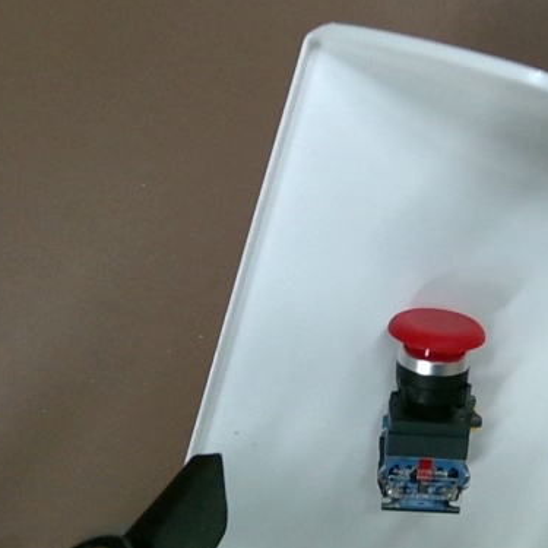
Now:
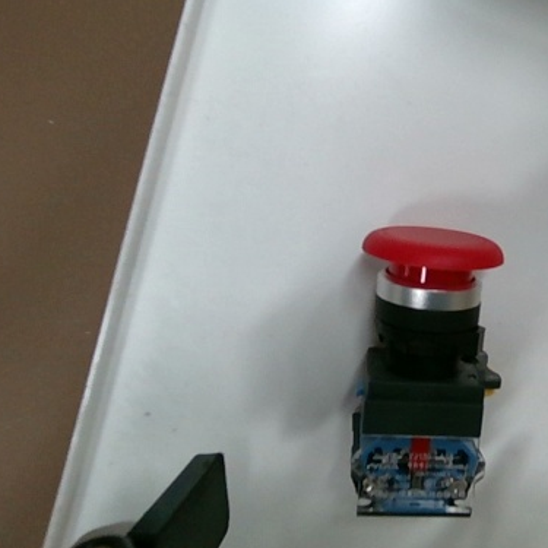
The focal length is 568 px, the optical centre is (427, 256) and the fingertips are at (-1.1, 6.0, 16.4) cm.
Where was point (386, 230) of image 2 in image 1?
[406, 315]
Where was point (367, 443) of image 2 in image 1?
[389, 461]
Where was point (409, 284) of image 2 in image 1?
[418, 357]
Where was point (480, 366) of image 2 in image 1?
[468, 410]
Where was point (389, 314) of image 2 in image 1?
[405, 375]
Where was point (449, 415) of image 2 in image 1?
[445, 445]
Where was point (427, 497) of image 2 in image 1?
[429, 499]
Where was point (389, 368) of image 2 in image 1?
[405, 411]
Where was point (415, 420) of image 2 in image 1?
[421, 448]
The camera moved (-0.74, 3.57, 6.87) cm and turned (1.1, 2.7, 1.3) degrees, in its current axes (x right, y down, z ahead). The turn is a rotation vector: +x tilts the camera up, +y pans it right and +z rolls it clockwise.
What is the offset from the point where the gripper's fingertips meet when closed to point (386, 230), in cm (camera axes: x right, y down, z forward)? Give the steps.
In image 1: (406, 315)
Lens distortion: small
Without the rotation = (406, 315) rotated by (-1.1, -2.7, -1.3) degrees = (381, 327)
Shift in y = 327 − 230 = 97 px
Pixels from centre = 327 − 256 = 71 px
Depth = (focal length × move down − pixels from centre × move ahead) / shift = (568 × 3.57 − 71 × 6.87) / 97 = (2027.76 − 487.77) / 97 = 1539.99 / 97 = 15.9 cm
Right of the camera = (x − centre x) × depth / focal length = (386 − 427) × 15.9 / 568 = -1.1 cm
Down from the camera = (y − centre y) × depth / focal length = (230 − 256) × 15.9 / 568 = -0.7 cm
Offset = (right, down, depth) − fingertips = (-1.1, -0.7, 15.9) − (-1.1, 6.0, 16.4) = (0.0, -6.7, -0.5) cm
Is that point where the fingertips would close? no
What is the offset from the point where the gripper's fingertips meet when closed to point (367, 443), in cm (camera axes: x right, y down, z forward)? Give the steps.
In image 1: (389, 461)
Lens distortion: small, but there's too little parallax to triangulate reliably
Depth by eye ≈ 15.1 cm
Right of the camera = (x − centre x) × depth / focal length = (367 − 427) × 15.1 / 568 = -1.6 cm
Down from the camera = (y − centre y) × depth / focal length = (443 − 256) × 15.1 / 568 = 5.0 cm
Offset = (right, down, depth) − fingertips = (-1.6, 5.0, 15.1) − (-1.1, 6.0, 16.4) = (-0.5, -1.0, -1.3) cm
Is that point where the fingertips would close? maybe
